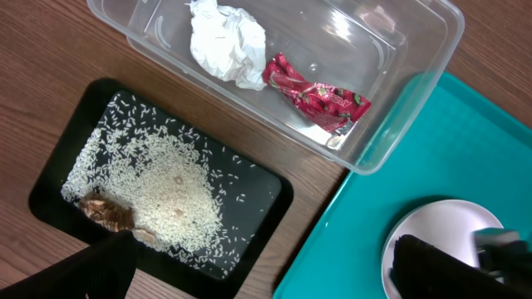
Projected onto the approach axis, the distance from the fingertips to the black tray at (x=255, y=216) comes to 21.8 centimetres.
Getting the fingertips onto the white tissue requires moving 4.4 centimetres left, 4.9 centimetres up and 25.7 centimetres forward.
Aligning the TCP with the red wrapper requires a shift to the right.
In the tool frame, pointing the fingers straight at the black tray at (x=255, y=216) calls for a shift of 1.6 centimetres left and 16.9 centimetres down.
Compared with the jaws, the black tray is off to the left.
